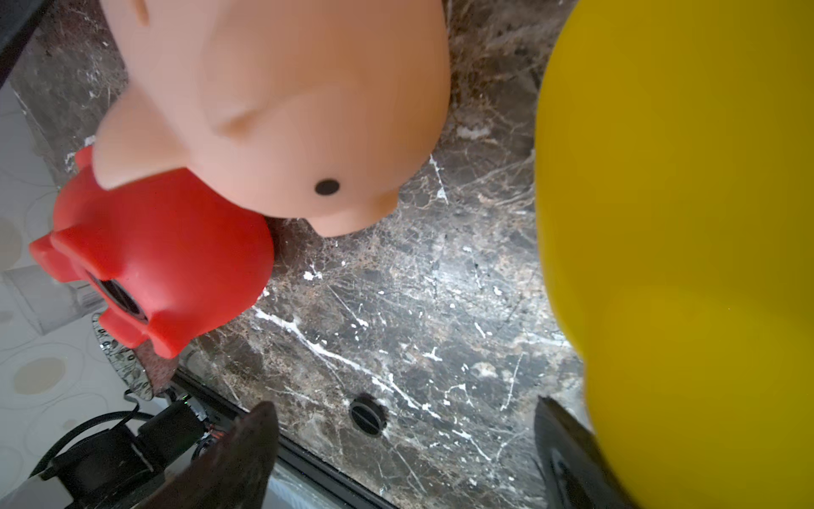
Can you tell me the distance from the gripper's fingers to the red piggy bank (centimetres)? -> 14.6 cm in a straight line.
